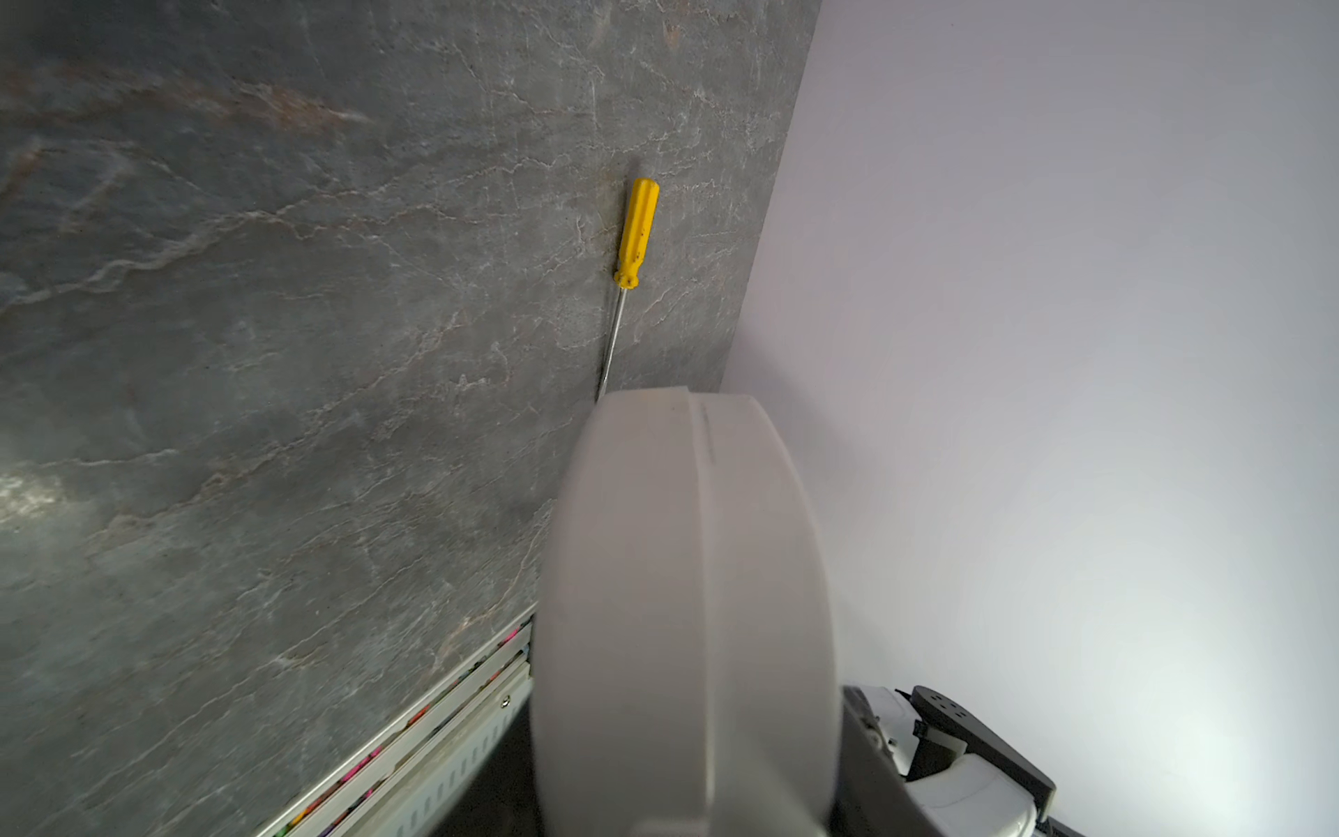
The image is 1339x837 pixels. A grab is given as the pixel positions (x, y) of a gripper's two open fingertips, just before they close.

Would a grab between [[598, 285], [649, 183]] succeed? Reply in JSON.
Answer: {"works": false, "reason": "slips"}

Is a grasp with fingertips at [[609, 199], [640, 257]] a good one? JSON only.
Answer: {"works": true}

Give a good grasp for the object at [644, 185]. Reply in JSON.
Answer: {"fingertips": [[619, 293], [632, 165]]}

